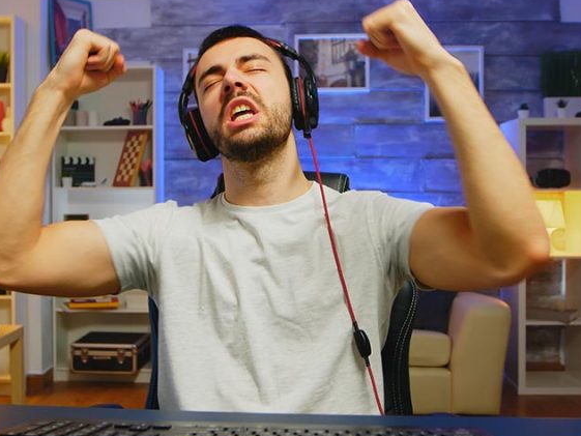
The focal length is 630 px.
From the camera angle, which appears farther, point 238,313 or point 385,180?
point 385,180

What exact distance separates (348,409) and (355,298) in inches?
7.7

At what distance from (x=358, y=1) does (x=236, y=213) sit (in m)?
3.49

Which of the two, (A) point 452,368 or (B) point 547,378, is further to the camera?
(B) point 547,378

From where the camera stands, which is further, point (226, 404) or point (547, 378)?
point (547, 378)

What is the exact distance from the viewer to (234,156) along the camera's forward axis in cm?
123

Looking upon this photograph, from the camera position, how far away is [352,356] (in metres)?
1.14

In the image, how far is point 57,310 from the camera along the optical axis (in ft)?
13.3

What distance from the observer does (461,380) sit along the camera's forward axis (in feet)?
11.2

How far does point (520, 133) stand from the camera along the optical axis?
3.99m

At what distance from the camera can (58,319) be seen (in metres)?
4.16

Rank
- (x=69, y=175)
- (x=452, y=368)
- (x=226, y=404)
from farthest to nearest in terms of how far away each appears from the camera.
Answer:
(x=69, y=175) > (x=452, y=368) > (x=226, y=404)

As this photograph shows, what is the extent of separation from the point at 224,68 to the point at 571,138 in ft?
12.0

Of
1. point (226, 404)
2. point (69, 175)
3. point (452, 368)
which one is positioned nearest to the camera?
point (226, 404)

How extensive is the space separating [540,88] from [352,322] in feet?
12.5

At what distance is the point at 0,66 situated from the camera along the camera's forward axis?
378 cm

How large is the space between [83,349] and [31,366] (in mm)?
352

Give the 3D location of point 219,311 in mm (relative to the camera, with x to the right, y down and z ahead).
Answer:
(-133, 172, 1156)

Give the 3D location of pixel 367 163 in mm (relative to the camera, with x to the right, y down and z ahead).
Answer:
(530, -383, 4376)

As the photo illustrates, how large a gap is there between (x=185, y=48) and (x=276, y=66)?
3.26 m

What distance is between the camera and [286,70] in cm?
136

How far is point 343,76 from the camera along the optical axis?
14.3 feet

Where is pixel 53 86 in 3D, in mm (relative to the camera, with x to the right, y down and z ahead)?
(-424, -235, 1088)
